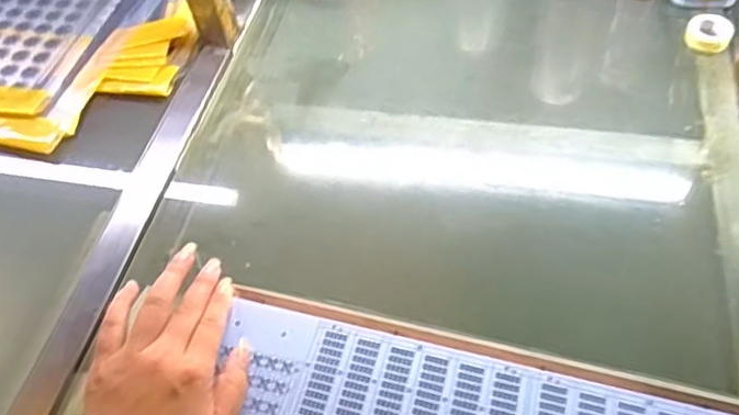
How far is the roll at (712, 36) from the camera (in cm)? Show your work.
Opposite edges: (683, 33), (734, 33)
Physical size: about 4.8 cm
Size in pixels = 734 - 683 = 51 px
Focal length: about 650 px
Distance from the camera = focal length * physical size / size in pixels = 650 * 4.8 / 51 = 61.2 cm
